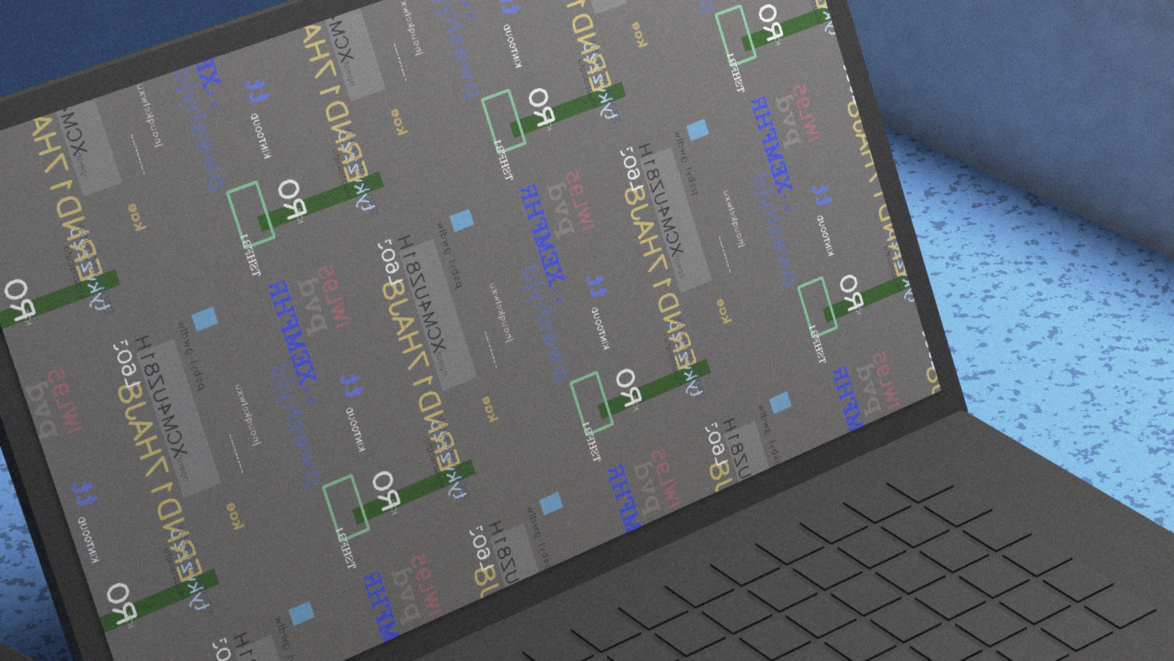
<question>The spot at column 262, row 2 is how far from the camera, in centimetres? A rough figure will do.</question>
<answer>About 134 centimeters.</answer>
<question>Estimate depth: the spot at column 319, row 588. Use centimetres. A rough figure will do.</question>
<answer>About 110 centimeters.</answer>
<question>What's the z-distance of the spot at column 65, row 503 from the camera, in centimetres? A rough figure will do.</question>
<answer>About 106 centimeters.</answer>
